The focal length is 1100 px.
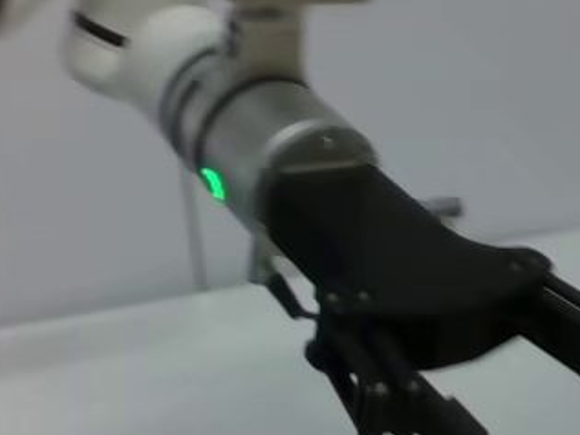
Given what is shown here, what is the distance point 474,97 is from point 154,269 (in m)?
0.298

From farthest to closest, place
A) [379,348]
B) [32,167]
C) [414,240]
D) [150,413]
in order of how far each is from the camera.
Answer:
[32,167] → [150,413] → [414,240] → [379,348]

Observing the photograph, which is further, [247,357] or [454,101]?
[454,101]

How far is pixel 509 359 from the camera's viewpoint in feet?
2.293

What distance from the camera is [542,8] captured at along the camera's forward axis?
910 millimetres

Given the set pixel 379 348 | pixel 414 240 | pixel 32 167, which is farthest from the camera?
pixel 32 167

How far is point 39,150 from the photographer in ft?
2.843

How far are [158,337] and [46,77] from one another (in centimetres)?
21.0

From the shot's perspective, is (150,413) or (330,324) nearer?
(330,324)

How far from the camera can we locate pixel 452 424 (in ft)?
1.091

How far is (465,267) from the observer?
384 millimetres

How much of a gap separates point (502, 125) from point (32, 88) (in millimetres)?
376

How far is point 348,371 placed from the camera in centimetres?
35.9

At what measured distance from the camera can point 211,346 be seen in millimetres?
788

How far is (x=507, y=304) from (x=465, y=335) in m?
0.019

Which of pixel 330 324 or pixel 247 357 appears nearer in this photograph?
pixel 330 324

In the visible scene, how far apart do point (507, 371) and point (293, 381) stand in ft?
0.449

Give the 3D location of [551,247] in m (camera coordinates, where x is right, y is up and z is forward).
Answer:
(0.220, -0.025, 0.920)

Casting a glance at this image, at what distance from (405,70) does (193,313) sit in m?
0.260

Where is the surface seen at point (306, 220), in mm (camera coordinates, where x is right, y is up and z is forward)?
(6, -1, 412)

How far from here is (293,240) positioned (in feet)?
1.387

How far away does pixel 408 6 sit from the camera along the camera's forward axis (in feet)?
2.925

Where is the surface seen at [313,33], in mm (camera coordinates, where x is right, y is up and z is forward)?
(19, 144, 884)
